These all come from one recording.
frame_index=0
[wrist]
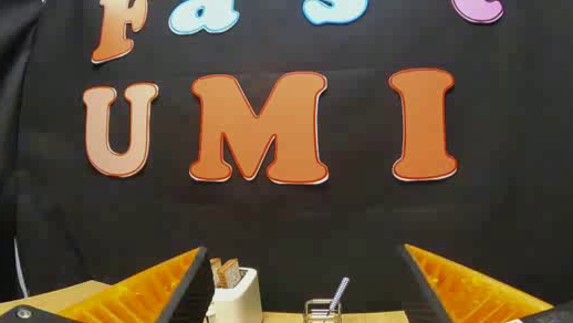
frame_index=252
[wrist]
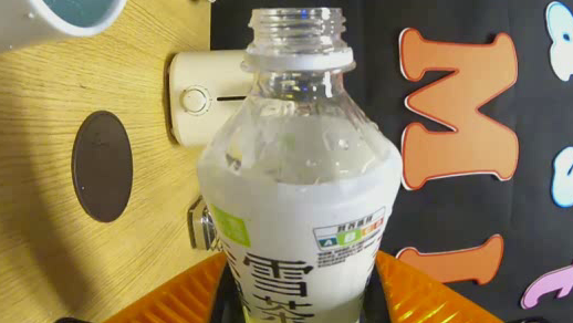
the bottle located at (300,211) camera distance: 83 mm
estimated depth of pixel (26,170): 212 mm
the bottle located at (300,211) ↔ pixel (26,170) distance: 228 mm
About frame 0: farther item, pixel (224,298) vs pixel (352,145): Pixel (352,145)
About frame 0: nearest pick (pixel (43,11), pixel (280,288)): Pixel (280,288)
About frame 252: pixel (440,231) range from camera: 696 mm
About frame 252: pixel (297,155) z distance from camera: 85 mm
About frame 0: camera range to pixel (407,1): 769 mm
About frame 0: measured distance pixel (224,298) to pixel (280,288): 226 mm
